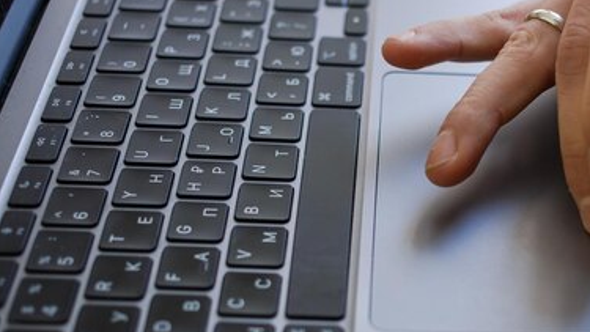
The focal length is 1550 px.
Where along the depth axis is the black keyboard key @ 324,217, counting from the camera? 476 mm from the camera.
